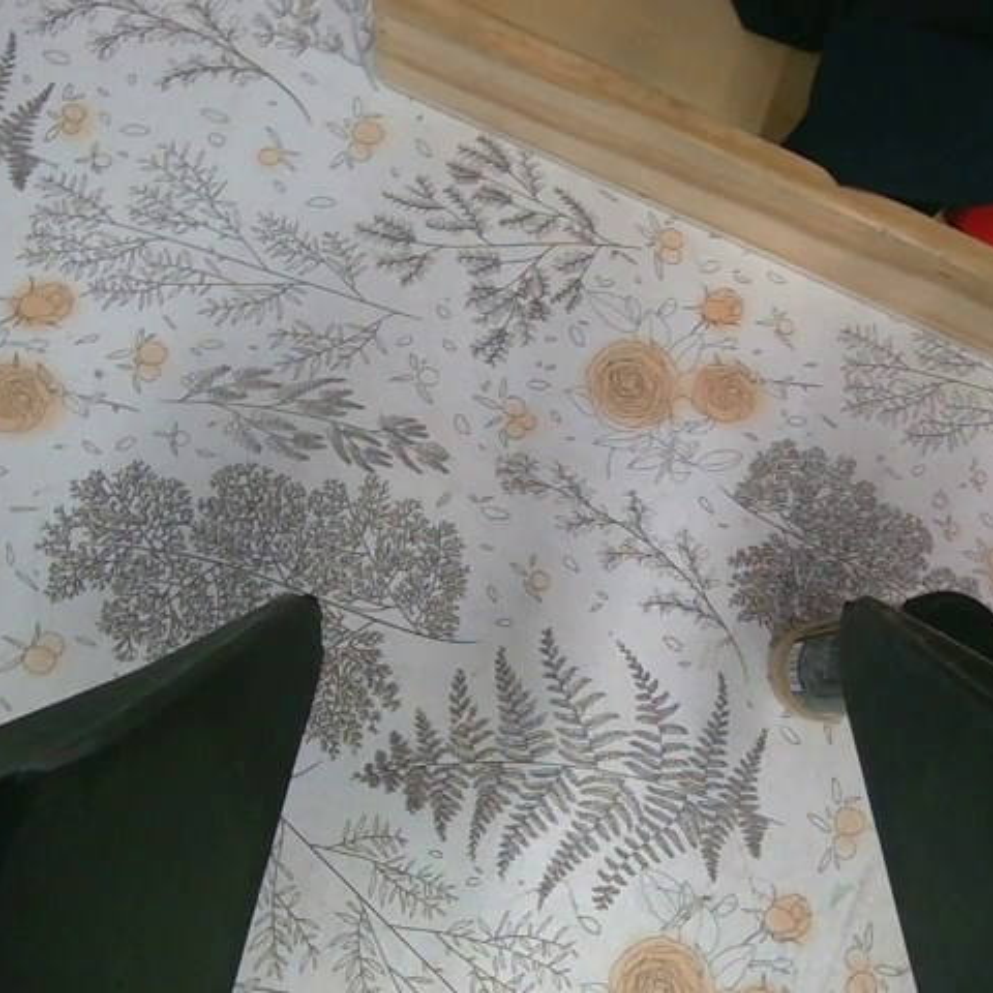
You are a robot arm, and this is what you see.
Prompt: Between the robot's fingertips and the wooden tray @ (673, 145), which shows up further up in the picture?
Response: The wooden tray @ (673, 145).

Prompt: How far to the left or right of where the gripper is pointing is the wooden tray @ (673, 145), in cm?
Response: Right by 3.3cm.

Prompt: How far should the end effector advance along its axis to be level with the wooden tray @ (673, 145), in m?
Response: 0.258m.

